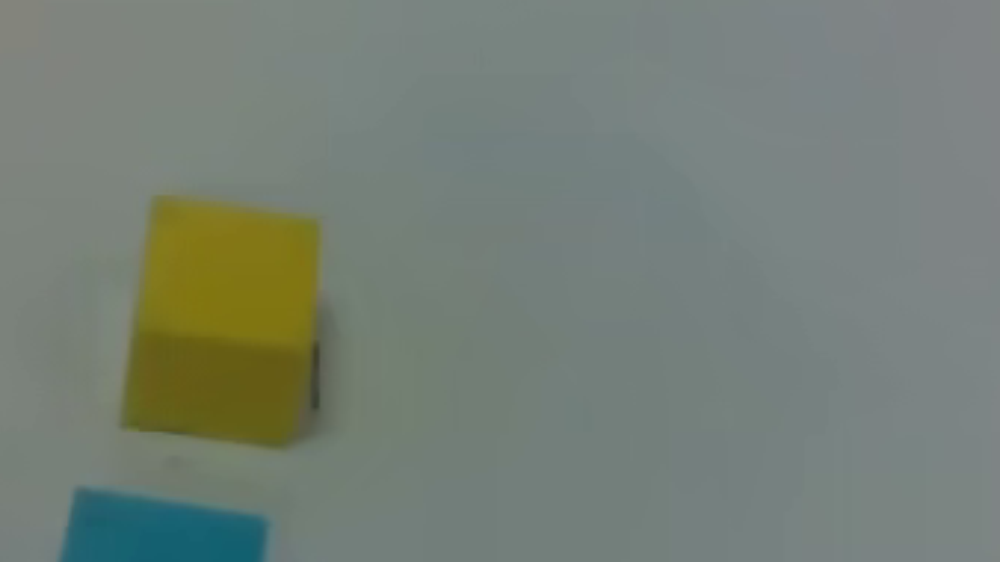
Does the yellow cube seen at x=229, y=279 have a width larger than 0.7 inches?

yes

